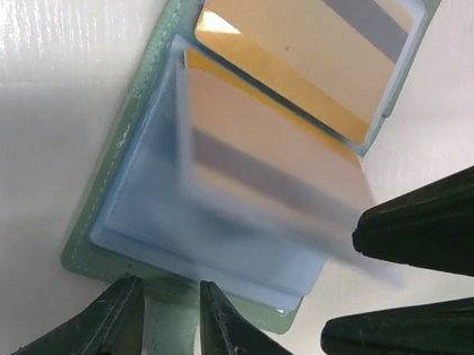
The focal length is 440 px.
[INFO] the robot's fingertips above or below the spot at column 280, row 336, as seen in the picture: above
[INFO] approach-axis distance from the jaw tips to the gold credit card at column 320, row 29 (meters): 0.08
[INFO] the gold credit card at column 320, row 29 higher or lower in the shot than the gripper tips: higher
